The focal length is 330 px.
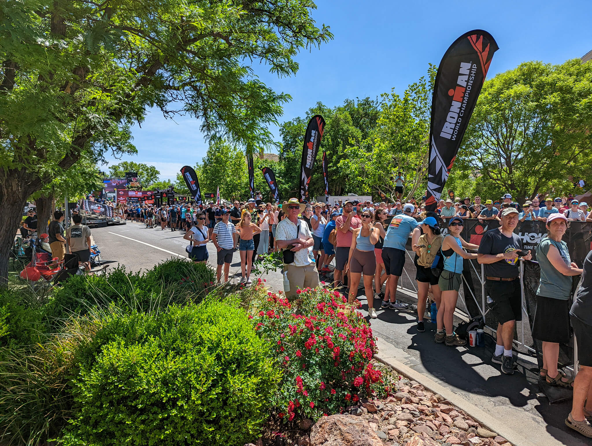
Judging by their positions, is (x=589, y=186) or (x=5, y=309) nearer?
(x=5, y=309)

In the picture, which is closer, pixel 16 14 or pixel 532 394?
pixel 16 14

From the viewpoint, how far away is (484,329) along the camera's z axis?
17.4 feet

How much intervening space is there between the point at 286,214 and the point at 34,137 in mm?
3385

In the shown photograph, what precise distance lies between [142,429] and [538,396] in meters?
4.03

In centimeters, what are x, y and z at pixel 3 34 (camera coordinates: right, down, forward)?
(-261, -168, 294)

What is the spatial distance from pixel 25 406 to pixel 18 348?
0.72m

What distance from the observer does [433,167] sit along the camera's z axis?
665 cm

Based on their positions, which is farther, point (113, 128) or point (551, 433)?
point (113, 128)

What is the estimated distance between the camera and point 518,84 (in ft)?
79.6

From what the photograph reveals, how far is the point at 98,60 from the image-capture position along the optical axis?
4.28 meters

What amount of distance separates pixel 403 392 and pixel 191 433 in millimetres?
2225

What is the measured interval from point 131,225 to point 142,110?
29469 millimetres

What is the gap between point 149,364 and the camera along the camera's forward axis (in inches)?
95.2

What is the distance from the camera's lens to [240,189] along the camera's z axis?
157 feet

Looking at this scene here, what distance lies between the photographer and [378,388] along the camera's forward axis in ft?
11.2

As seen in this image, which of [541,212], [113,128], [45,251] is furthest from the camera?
[541,212]

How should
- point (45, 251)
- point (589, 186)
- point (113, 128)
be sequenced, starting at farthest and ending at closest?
1. point (589, 186)
2. point (45, 251)
3. point (113, 128)

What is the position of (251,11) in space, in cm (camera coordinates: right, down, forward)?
(-83, -396, 618)

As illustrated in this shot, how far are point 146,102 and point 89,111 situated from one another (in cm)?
192

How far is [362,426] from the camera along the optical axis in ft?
7.63

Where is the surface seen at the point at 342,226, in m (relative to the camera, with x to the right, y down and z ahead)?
(1.09, 0.08, 7.78)

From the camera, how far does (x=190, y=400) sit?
7.61ft
